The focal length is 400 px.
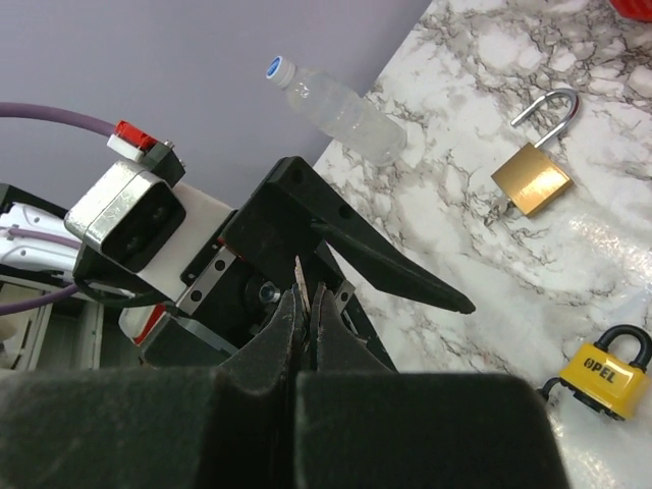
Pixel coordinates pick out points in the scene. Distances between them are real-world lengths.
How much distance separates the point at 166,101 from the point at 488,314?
0.55 meters

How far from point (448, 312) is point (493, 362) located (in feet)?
0.23

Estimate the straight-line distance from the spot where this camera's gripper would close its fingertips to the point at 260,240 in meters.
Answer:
0.08

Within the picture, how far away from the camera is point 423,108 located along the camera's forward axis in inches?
22.06

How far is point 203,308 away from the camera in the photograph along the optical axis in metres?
0.21

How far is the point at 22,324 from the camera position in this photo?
221.2cm

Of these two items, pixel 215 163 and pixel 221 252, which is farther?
pixel 215 163

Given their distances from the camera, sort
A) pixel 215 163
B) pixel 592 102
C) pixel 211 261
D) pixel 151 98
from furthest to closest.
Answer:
pixel 215 163, pixel 151 98, pixel 592 102, pixel 211 261

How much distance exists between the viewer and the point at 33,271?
41.1 centimetres

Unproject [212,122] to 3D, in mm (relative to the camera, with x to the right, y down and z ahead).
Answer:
(-192, -204, 658)

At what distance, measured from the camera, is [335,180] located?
0.67m

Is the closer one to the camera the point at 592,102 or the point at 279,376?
the point at 279,376

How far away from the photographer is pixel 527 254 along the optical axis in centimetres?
38.2

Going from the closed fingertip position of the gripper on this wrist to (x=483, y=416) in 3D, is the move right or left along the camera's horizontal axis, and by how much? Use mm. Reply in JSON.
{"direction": "right", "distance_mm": 18}

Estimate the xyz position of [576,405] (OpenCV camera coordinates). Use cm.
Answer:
(19.6, 12.6, 31.3)

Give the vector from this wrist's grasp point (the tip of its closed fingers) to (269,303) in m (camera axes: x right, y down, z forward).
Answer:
(-0.027, 0.012, 0.078)

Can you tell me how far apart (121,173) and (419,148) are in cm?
43.4

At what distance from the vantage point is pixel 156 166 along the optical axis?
0.18 m

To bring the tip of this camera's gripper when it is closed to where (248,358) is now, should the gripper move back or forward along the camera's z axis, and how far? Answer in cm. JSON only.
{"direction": "back", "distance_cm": 6.4}

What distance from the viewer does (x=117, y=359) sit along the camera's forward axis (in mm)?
2597

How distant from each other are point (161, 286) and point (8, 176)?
565mm

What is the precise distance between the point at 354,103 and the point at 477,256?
24.2 cm

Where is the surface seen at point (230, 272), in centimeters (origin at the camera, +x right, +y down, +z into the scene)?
(-5.3, 1.4, 21.5)

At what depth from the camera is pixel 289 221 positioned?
22.3cm

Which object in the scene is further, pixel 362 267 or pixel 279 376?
pixel 362 267

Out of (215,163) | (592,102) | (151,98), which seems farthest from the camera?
(215,163)

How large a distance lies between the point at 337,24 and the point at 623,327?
0.57 meters
